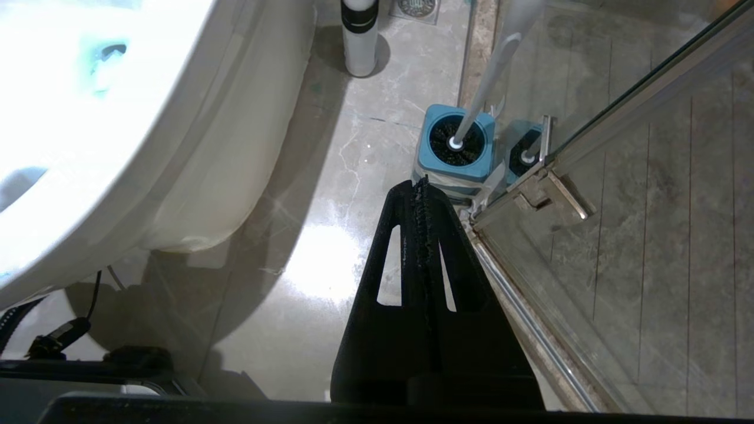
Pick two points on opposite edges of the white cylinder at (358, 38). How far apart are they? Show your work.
Physical size ~ 5.7 cm
Edge pixels: (343, 38), (377, 38)
Size in the image = 377 - 343 = 34 px
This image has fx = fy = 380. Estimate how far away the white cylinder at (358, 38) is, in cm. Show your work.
Depth = focal length * physical size / size in the image = 380 * 5.7 / 34 = 63.7 cm
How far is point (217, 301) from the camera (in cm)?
63.5
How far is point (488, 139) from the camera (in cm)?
52.7
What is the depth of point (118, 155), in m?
0.262
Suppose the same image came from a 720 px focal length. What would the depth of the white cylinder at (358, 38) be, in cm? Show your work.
Depth = focal length * physical size / size in the image = 720 * 5.7 / 34 = 120.7 cm
